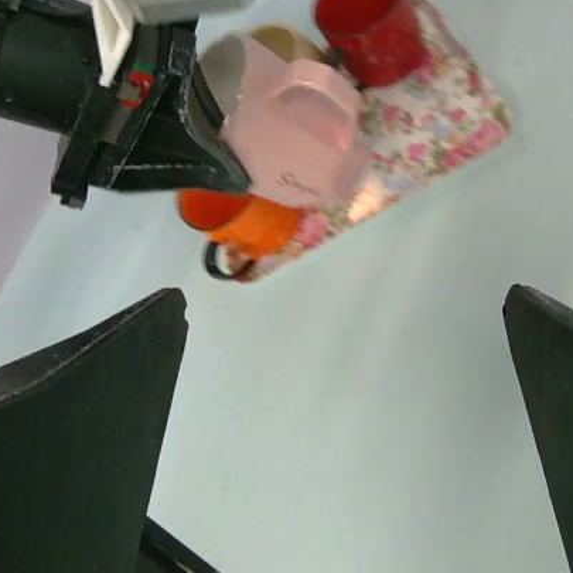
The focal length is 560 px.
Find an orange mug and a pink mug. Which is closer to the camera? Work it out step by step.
Orange mug: pixel (252, 225), depth ≈ 47.6 cm
Pink mug: pixel (290, 126), depth ≈ 31.1 cm
Compare the depths: 31.1 < 47.6
Closer: pink mug
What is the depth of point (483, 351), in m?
0.422
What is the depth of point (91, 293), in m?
0.619
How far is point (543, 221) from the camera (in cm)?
44.0
